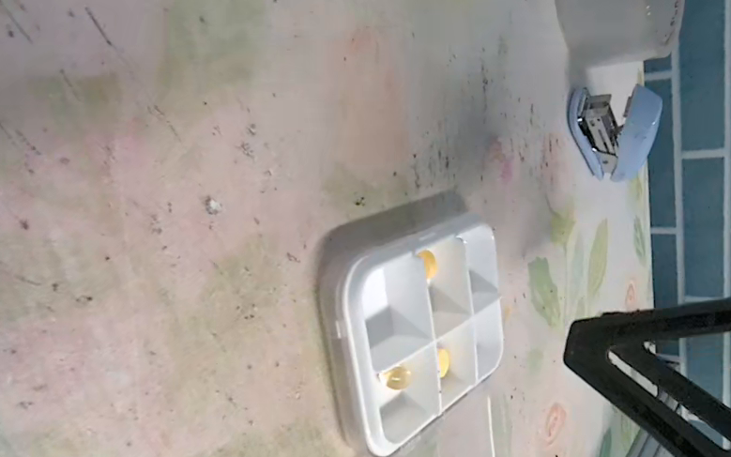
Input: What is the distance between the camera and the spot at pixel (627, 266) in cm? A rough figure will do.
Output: Roughly 45 centimeters from the viewpoint.
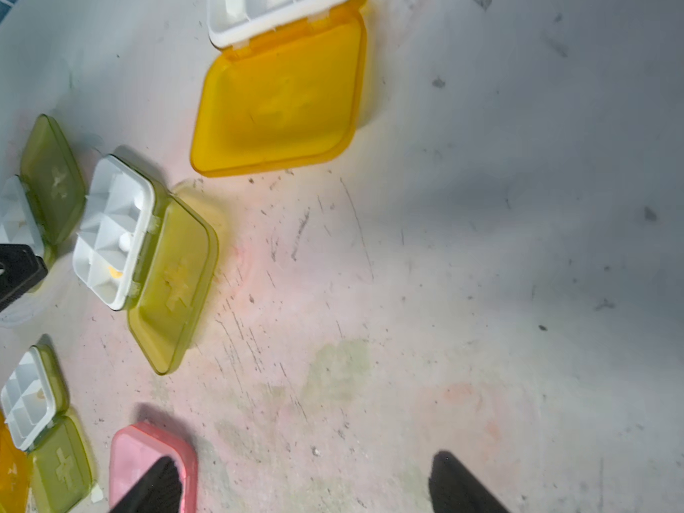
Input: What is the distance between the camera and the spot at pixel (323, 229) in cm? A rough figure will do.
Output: Roughly 18 centimeters from the viewpoint.
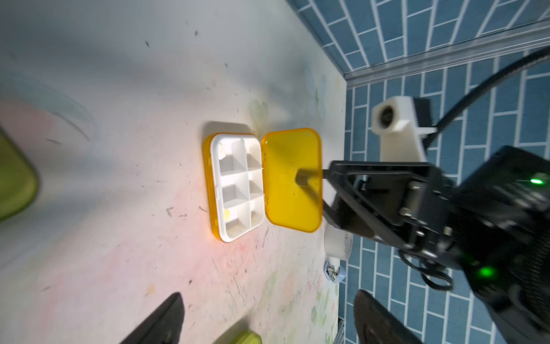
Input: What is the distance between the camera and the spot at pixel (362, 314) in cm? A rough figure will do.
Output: Roughly 8 centimeters from the viewpoint.
